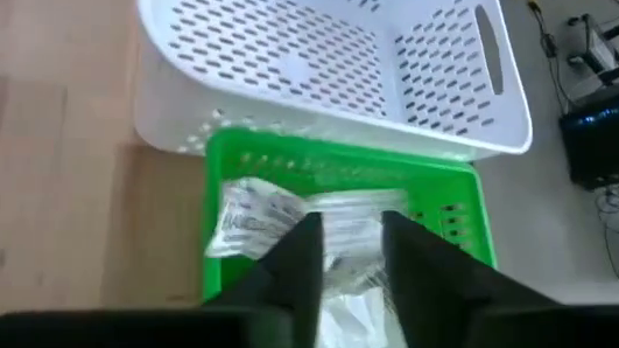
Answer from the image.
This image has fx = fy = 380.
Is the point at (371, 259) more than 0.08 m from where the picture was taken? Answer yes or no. Yes
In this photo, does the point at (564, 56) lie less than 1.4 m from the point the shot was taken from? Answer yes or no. No
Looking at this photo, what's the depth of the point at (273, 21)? 0.234 m
